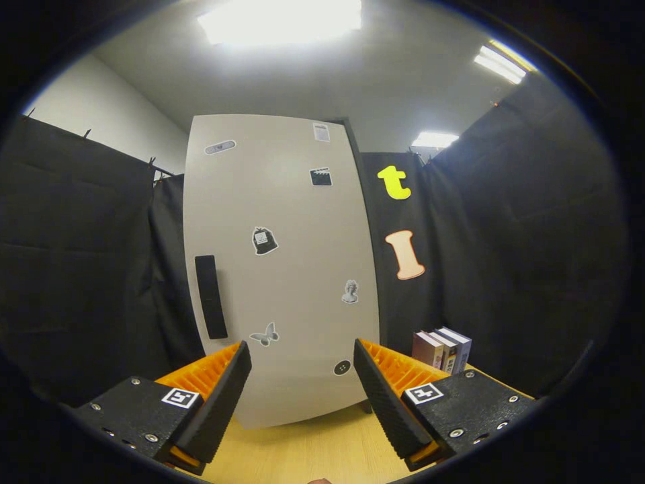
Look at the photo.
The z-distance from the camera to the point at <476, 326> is 84.6 cm.
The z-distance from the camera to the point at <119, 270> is 67.4 cm.
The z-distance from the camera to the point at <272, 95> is 155.6 cm.
